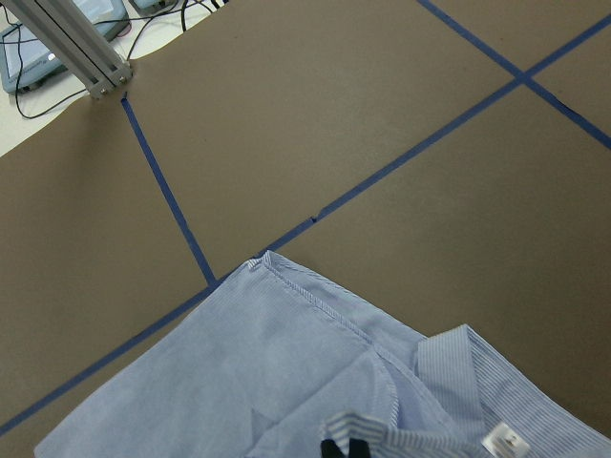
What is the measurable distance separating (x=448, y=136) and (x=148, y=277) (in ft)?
1.17

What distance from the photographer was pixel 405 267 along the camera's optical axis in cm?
41.3

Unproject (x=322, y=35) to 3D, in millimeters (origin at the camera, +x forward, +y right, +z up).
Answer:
(579, 20, 252)

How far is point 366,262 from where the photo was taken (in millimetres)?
426

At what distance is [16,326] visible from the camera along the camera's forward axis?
1.697 ft

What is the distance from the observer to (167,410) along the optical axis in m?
0.41

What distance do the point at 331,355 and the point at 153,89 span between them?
46.0cm

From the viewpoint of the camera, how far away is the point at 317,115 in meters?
0.52

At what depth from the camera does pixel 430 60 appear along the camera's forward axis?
511 mm

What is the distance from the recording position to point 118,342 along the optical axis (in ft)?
1.53

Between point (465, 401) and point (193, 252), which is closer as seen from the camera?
point (465, 401)

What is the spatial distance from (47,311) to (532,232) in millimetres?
526

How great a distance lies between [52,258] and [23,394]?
16.0 centimetres

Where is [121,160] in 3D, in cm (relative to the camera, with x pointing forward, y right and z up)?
(58.6, -24.5, 8.9)

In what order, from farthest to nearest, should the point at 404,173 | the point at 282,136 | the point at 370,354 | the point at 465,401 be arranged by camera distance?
the point at 282,136 → the point at 404,173 → the point at 370,354 → the point at 465,401

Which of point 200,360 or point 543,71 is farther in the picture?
point 543,71

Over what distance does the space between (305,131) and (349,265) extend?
0.18 meters

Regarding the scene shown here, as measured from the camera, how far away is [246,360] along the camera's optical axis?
41.4 cm

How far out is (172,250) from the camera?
49.7 cm

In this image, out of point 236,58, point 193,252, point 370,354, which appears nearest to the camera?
point 370,354

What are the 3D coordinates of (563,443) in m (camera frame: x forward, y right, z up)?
(0.321, 0.188, -0.158)

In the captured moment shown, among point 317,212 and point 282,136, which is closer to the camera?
point 317,212

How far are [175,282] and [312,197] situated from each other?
17.5 centimetres
